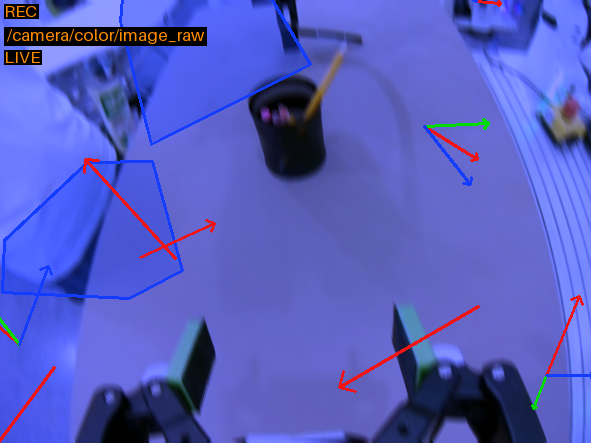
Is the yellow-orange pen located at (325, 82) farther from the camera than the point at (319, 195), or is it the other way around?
point at (319, 195)
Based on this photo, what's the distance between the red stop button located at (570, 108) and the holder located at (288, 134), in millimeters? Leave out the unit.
599
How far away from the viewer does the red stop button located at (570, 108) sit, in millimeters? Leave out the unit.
488
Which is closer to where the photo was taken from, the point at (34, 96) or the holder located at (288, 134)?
holder located at (288, 134)
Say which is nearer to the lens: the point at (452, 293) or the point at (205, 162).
point at (452, 293)
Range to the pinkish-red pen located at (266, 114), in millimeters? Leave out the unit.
357
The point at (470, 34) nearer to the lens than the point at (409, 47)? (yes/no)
No
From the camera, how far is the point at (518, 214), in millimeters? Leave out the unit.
363
